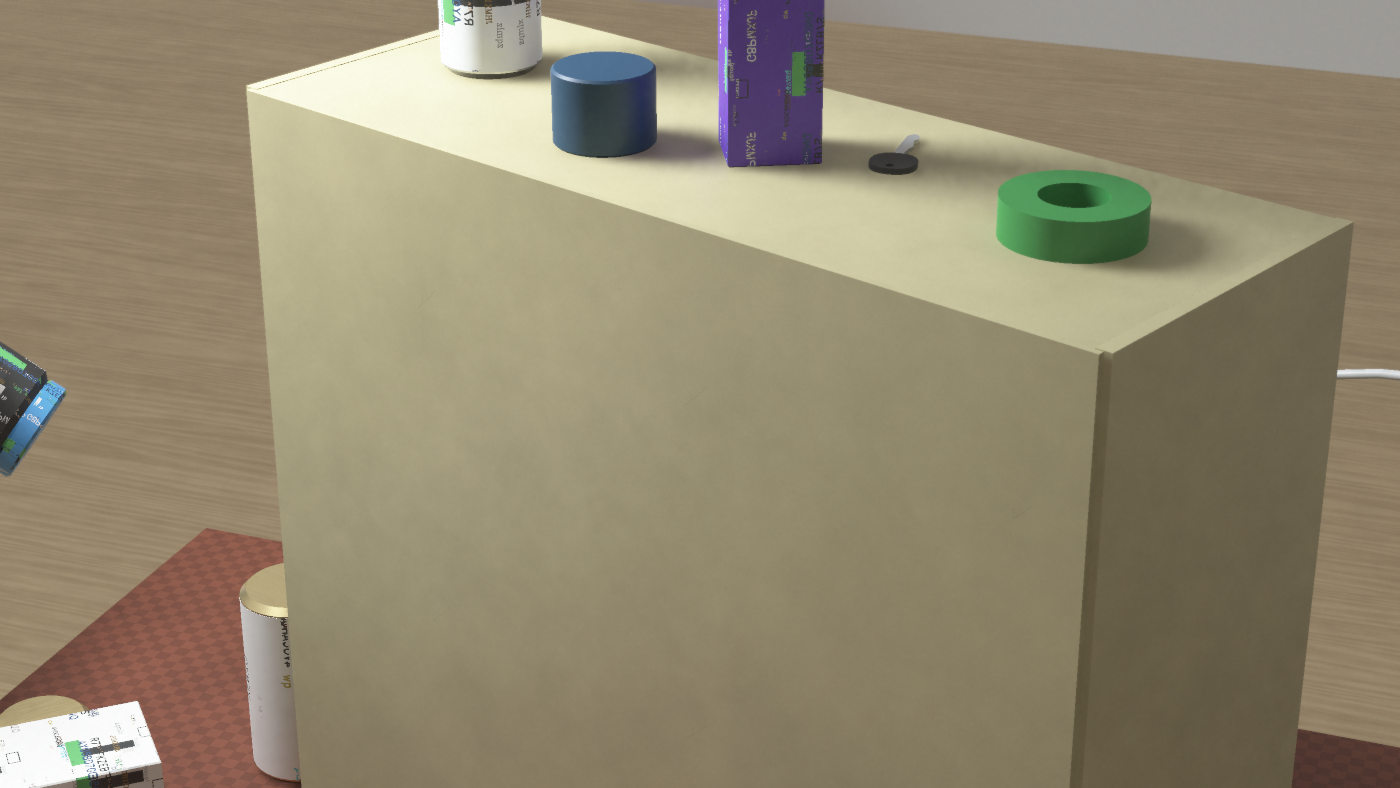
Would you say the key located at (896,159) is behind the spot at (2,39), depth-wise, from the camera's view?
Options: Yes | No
No

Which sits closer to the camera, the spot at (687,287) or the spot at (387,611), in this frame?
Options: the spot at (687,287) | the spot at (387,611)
the spot at (687,287)

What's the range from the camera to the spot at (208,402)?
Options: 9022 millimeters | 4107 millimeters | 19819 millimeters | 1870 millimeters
4107 millimeters

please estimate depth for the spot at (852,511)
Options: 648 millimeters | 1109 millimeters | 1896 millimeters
1109 millimeters

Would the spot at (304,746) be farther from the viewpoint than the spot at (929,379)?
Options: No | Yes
Yes

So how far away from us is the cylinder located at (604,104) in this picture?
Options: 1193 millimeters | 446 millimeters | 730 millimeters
1193 millimeters

